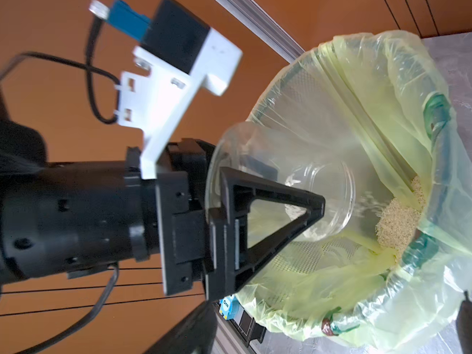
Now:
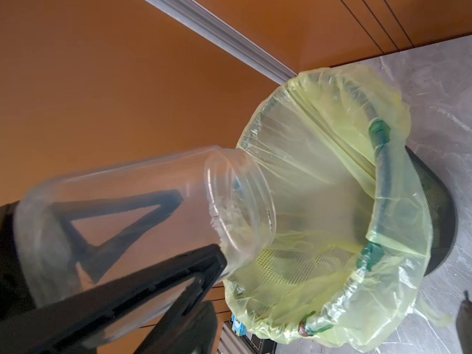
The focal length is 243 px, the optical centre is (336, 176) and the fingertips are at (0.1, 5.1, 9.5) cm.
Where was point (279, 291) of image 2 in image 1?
[289, 279]
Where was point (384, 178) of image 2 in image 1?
[444, 162]
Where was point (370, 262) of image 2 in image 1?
[422, 258]
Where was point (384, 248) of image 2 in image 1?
[440, 244]
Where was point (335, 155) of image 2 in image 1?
[355, 137]
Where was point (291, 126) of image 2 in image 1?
[313, 99]
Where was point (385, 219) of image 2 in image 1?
[442, 210]
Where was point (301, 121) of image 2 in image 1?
[325, 94]
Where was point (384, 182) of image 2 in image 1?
[444, 167]
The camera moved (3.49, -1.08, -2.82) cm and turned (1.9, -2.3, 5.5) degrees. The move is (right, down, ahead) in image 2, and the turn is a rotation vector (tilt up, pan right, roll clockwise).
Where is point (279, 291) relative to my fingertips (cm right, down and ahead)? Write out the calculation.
In image 1: (289, 279)
Lens distortion: small
Without the rotation = (289, 279) rotated by (-1.9, 2.3, -5.5) degrees = (309, 292)
Disparity in x = 309 − 279 = 30 px
Pixels from centre = 309 − 336 = -27 px
Depth = (focal length × move right − pixels from centre × move ahead) / disparity = (243 × 3.49 − (-27) × (-2.82)) / 30 = (848.07 − 76.14) / 30 = 771.93 / 30 = 25.7 cm
Right of the camera ≈ -6.0 cm
Down from the camera ≈ 11.4 cm
From the fingertips = (right, down, depth) − fingertips = (-6.0, 11.4, 25.7) − (0.1, 5.1, 9.5) = (-6.1, 6.3, 16.2) cm
Would closing now pinch that exact spot? no
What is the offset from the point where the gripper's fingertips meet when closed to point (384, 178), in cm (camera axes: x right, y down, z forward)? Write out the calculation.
In image 1: (444, 162)
Lens distortion: small
Without the rotation = (444, 162) rotated by (-1.9, 2.3, -5.5) degrees = (454, 159)
Disparity in x = 454 − 384 = 70 px
Pixels from centre = 454 − 336 = 118 px
Depth = (focal length × move right − pixels from centre × move ahead) / disparity = (243 × 3.49 − 118 × (-2.82)) / 70 = (848.07 − (-332.76)) / 70 = 1180.83 / 70 = 16.9 cm
Right of the camera = (x − centre x) × depth / focal length = (384 − 336) × 16.9 / 243 = 3.3 cm
Down from the camera = (y − centre y) × depth / focal length = (178 − 176) × 16.9 / 243 = 0.1 cm
From the fingertips = (right, down, depth) − fingertips = (3.3, 0.1, 16.9) − (0.1, 5.1, 9.5) = (3.2, -5.0, 7.4) cm
Would closing now pinch that exact spot? no
